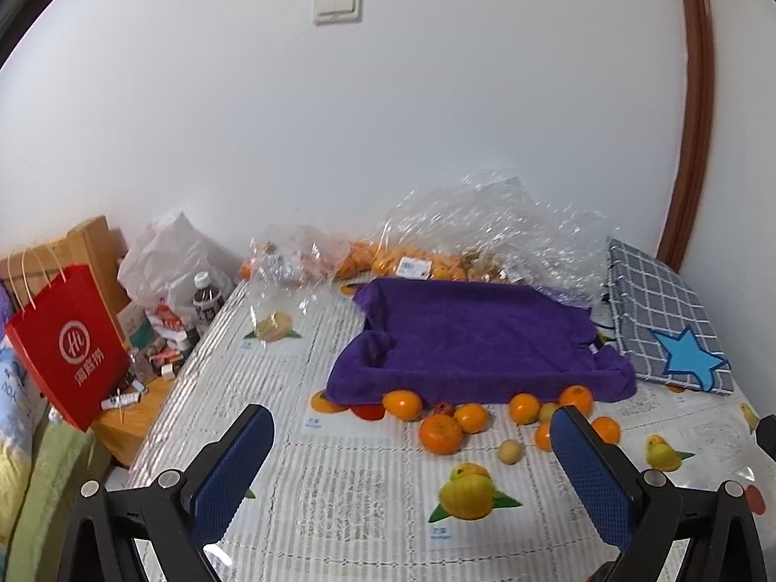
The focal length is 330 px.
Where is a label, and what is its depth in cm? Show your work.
Location: (410, 268)
Edges: (397, 266), (430, 271)
Size in the image = sqrt((430 - 397)**2 + (271 - 266)**2) = 33 px
True size ~ 5.9 cm
Depth = focal length * true size / size in the image = 330 * 5.9 / 33 = 59.0 cm
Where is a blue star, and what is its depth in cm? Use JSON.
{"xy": [686, 358], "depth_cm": 39.8}
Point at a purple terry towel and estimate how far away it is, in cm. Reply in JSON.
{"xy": [443, 341], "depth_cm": 44.9}
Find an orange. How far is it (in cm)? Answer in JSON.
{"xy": [440, 433], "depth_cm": 30.0}
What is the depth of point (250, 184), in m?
0.593
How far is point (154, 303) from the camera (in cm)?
53.8
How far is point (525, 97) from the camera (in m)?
0.512
